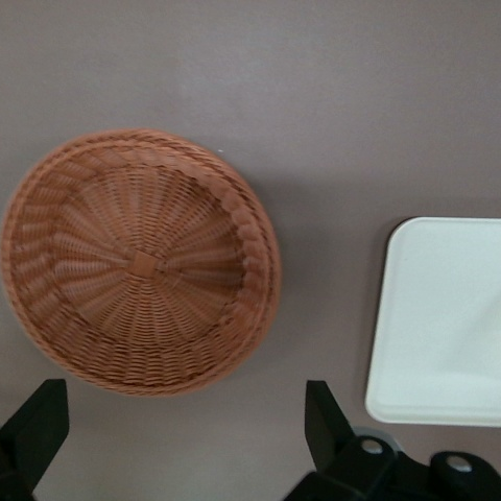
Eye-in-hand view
[INFO] the basket at (x=139, y=260) along-axis offset from fingertips: 302 millimeters
[INFO] the basket at (x=139, y=260) lateral displacement relative to the gripper: Left: 78 millimeters
